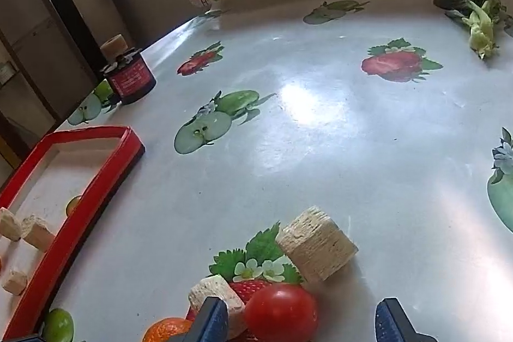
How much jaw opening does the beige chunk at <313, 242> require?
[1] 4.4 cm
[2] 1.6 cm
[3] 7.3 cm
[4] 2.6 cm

[4]

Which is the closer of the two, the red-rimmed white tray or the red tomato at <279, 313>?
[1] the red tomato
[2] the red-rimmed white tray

[1]

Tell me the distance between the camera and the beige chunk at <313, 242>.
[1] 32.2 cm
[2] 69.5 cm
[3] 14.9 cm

[3]

